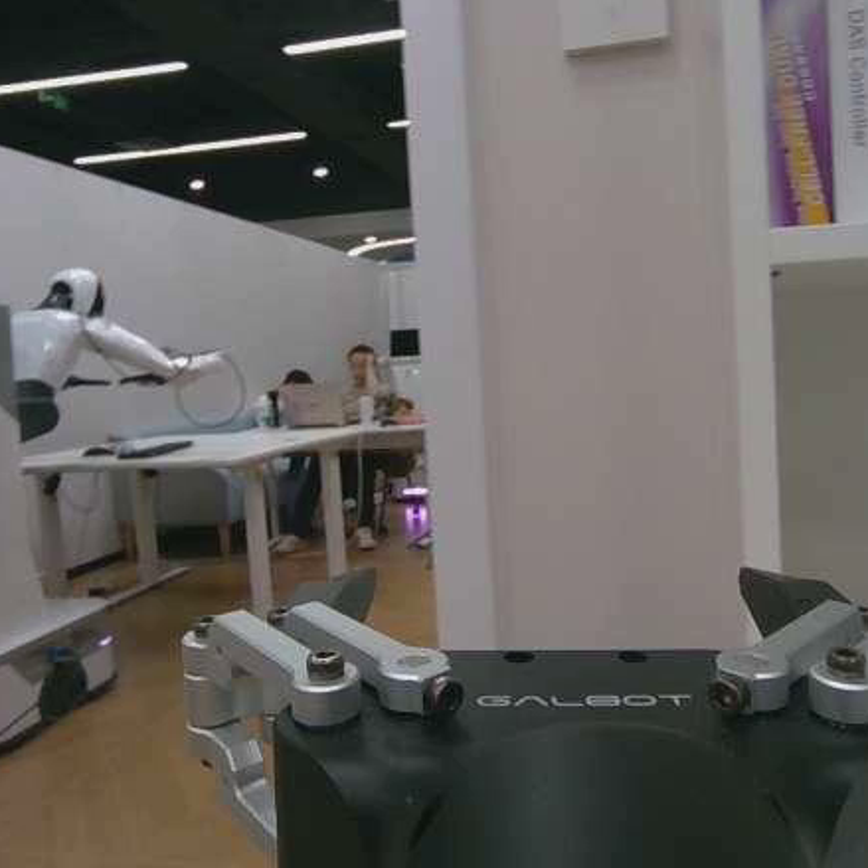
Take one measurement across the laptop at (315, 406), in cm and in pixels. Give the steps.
Physical size ≈ 35.2 cm
Edges: (279, 406), (341, 406)
Size in pixels = 341 − 279 = 62 px
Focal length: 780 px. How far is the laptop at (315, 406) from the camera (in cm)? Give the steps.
Depth = focal length × physical size ÷ size in pixels = 780 × 35.2 ÷ 62 = 442.8 cm
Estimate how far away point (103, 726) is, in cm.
228.3
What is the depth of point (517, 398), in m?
0.676
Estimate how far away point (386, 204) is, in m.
6.511
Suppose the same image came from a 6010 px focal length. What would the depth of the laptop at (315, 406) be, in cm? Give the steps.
Depth = focal length × physical size ÷ size in pixels = 6010 × 35.2 ÷ 62 = 3412.1 cm
